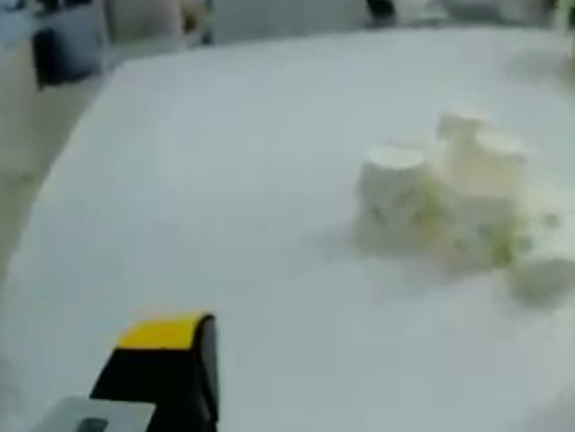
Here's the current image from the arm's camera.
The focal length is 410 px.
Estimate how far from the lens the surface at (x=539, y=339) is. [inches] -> 9.8 in
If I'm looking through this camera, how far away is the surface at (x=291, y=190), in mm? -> 452 mm
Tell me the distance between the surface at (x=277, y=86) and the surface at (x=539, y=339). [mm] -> 624 mm
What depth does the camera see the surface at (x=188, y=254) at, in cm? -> 38.3 cm
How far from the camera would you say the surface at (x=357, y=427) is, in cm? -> 23.1 cm
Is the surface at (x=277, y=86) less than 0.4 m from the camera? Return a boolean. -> false
